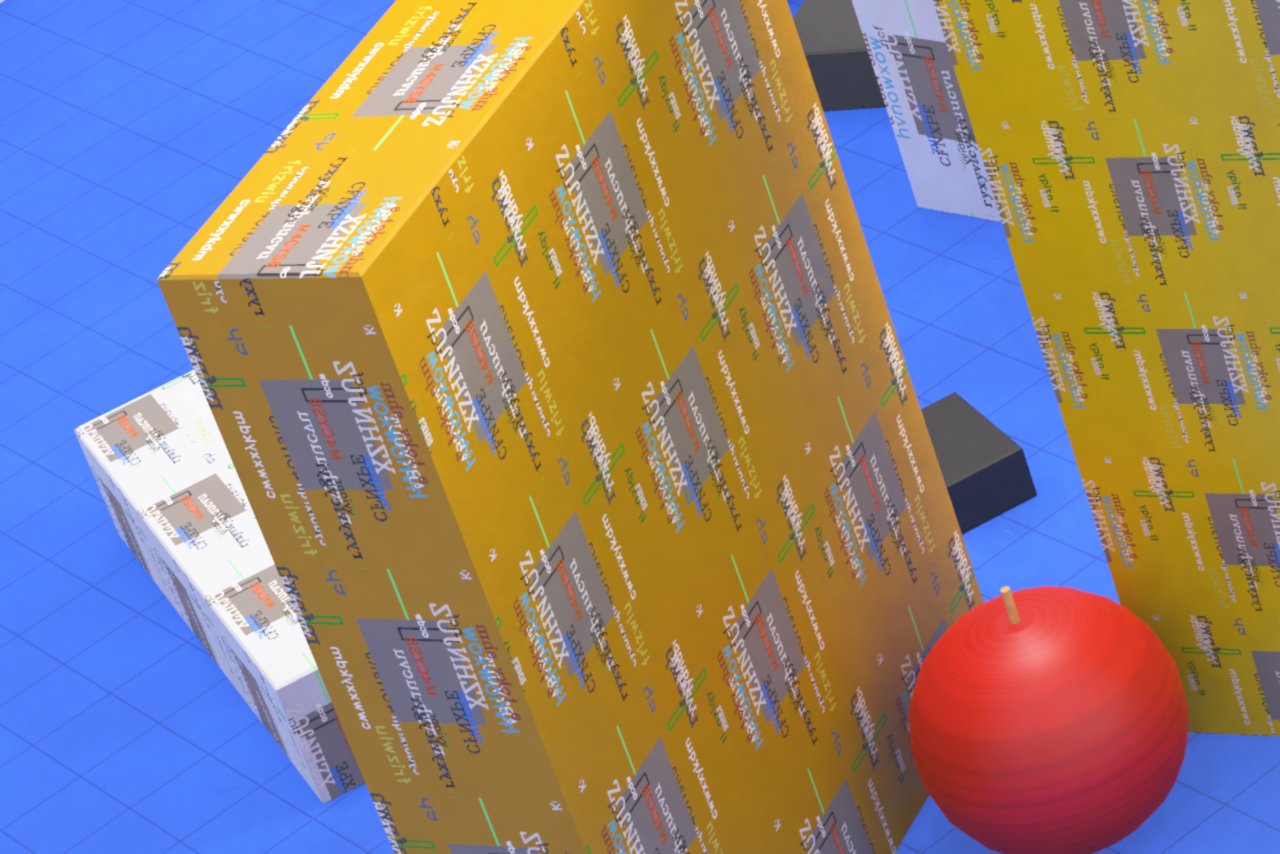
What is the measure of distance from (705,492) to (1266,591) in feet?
0.509

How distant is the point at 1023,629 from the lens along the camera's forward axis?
1272 mm

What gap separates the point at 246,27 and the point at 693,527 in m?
0.686

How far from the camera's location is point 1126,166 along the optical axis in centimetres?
122.2

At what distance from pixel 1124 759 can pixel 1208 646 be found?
5.7 centimetres

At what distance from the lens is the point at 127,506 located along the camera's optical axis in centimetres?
152.7

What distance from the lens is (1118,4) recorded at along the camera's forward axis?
1194mm

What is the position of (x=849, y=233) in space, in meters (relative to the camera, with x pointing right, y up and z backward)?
(0.054, 0.050, -1.299)

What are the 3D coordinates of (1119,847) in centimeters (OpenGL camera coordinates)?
(12.4, -10.9, -129.6)

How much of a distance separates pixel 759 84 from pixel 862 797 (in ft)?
0.626

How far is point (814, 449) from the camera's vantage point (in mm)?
1283

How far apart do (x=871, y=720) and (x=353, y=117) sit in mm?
242

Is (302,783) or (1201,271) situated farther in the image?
(302,783)

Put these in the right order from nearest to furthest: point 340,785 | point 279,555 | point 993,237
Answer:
point 279,555, point 340,785, point 993,237

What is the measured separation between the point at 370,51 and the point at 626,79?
0.202ft

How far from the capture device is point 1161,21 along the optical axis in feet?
3.907

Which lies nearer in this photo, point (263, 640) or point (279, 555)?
point (279, 555)

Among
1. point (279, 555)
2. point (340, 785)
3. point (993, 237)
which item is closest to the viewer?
point (279, 555)

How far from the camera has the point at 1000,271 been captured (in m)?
1.557

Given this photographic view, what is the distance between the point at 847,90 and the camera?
1.670m

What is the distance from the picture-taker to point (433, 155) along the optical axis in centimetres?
114.0

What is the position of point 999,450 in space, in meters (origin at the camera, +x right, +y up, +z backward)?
(0.103, -0.007, -1.438)
